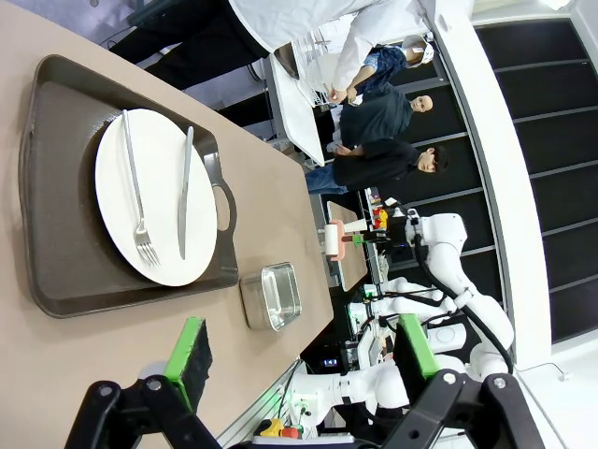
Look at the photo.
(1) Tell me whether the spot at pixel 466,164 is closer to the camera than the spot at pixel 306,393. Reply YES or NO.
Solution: NO
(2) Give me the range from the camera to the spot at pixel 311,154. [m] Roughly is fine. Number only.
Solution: 1.5
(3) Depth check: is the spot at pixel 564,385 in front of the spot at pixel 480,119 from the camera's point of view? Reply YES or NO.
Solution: YES
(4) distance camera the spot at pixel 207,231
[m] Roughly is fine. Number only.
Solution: 0.5
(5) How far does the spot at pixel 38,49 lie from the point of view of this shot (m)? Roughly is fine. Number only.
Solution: 0.3
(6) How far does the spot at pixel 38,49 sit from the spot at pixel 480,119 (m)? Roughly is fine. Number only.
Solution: 3.6
